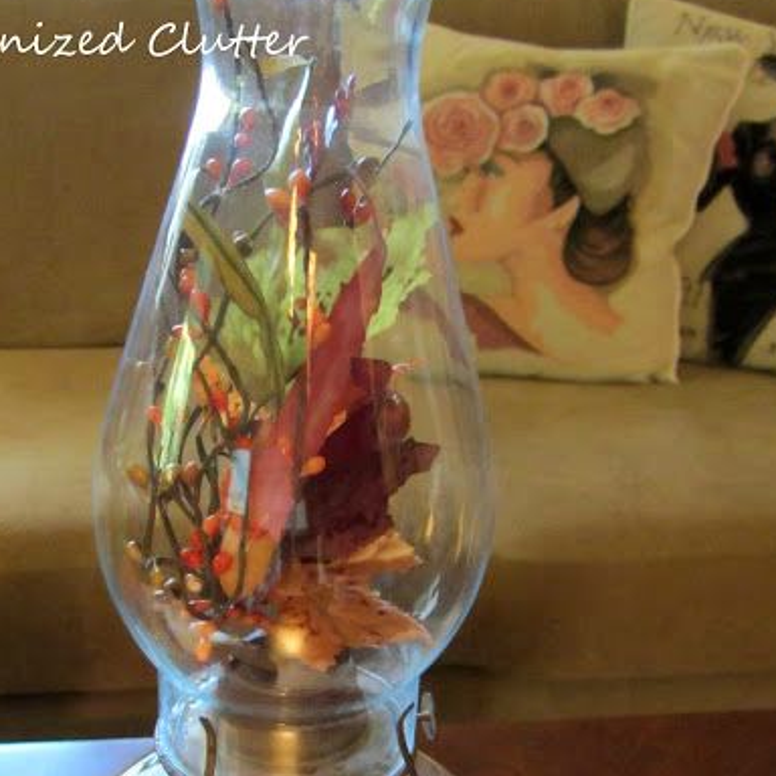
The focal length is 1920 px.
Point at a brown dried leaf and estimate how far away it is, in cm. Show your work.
Location: (334, 617)
Edge pixels: (277, 611), (427, 631)
Size in the image = √((427 - 277)² + (631 - 611)²) = 151 px
Actual size ≈ 4.1 cm
Distance = focal length × actual size / size in the image = 1920 × 4.1 / 151 = 52.1 cm
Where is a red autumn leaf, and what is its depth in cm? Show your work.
Location: (314, 403)
Edge pixels: (257, 528), (382, 245)
Size in the image = √((382 - 257)² + (528 - 245)²) = 309 px
Actual size ≈ 8.0 cm
Distance = focal length × actual size / size in the image = 1920 × 8.0 / 309 = 49.7 cm
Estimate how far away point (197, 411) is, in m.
0.512
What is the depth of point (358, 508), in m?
0.509
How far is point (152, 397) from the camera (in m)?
0.531
